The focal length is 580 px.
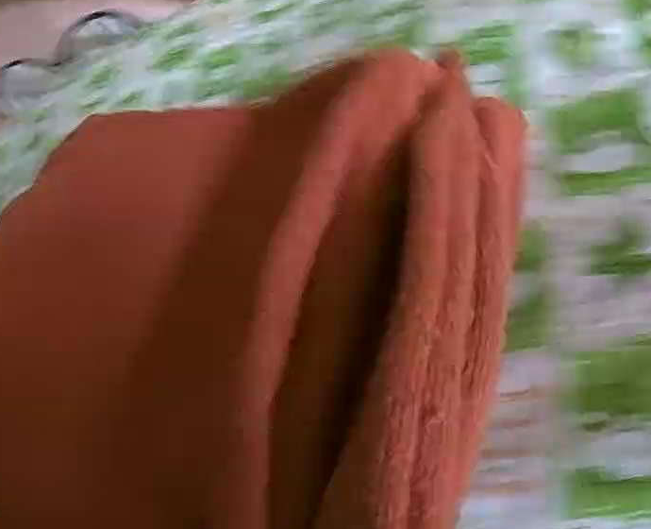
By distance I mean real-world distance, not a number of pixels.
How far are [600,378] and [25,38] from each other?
0.506m

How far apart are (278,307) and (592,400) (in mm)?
81

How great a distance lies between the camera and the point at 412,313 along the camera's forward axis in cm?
9.9

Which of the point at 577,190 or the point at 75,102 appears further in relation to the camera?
the point at 75,102

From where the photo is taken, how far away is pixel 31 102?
1.615 ft

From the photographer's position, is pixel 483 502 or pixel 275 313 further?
pixel 483 502

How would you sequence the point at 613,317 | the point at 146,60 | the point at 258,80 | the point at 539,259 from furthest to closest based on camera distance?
1. the point at 146,60
2. the point at 258,80
3. the point at 539,259
4. the point at 613,317

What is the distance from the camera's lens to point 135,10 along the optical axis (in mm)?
420

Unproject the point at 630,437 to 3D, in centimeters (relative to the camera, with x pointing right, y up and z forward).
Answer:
(7.3, -3.7, 11.9)

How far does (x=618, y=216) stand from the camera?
0.155 metres

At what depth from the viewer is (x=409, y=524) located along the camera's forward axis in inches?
3.14

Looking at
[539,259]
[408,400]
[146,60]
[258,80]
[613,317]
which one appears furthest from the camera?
[146,60]

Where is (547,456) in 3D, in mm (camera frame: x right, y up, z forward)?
(54, -43, 127)

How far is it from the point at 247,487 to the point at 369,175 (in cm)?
7.3

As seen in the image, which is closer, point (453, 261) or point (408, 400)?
point (408, 400)

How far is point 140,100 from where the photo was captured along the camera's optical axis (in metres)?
0.374

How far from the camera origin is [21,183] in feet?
1.405

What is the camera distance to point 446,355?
0.098 meters

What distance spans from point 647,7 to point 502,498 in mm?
186

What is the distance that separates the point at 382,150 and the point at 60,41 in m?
0.429

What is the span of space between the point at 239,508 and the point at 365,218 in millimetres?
64

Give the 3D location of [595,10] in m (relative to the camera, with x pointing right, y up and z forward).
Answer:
(0.104, 0.104, 0.195)

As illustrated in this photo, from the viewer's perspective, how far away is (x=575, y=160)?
173mm
